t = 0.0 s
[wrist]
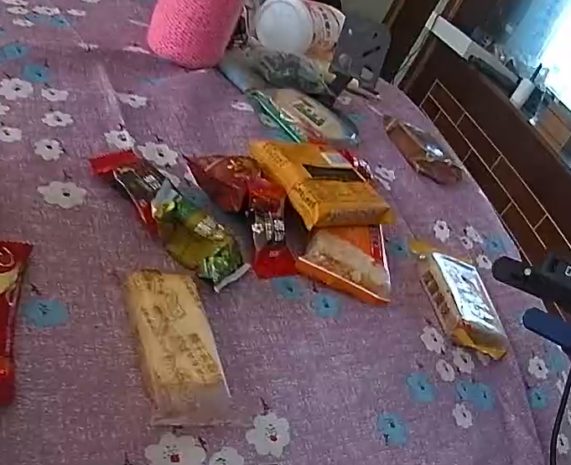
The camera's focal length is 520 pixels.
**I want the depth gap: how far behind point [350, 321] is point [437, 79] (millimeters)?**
1157 millimetres

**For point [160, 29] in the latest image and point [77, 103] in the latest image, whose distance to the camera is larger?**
point [160, 29] in the latest image

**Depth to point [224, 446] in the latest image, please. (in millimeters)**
212 millimetres

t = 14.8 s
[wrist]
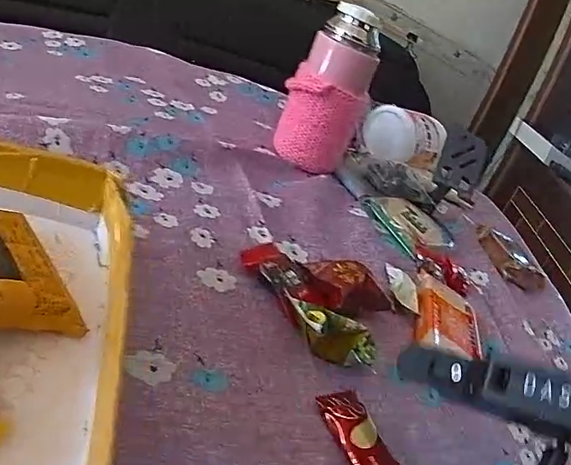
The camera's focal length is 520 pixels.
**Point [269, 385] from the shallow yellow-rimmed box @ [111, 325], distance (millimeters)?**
105 millimetres

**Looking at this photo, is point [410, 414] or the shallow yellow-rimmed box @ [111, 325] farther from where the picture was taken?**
point [410, 414]

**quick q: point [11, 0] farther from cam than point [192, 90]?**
yes

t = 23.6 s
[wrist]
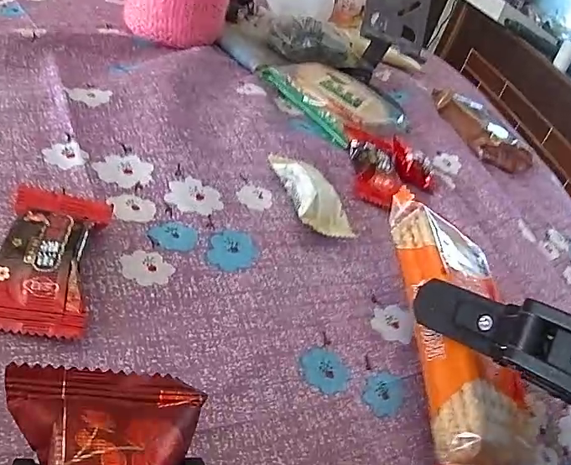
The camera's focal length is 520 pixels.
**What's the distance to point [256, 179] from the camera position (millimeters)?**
270 millimetres

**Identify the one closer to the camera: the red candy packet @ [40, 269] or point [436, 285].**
the red candy packet @ [40, 269]

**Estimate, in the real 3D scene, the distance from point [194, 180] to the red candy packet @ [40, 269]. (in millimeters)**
98 millimetres

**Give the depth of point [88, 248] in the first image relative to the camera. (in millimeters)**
254 millimetres

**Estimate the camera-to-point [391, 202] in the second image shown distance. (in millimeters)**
565 millimetres

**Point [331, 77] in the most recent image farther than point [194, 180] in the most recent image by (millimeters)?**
152 millimetres

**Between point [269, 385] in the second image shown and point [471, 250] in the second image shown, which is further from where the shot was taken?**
point [471, 250] in the second image shown

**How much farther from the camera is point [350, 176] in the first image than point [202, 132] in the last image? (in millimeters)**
105 millimetres

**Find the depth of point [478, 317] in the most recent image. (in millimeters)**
172 millimetres

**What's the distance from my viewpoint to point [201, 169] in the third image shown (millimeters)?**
250 millimetres

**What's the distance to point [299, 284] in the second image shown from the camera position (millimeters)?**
346 millimetres

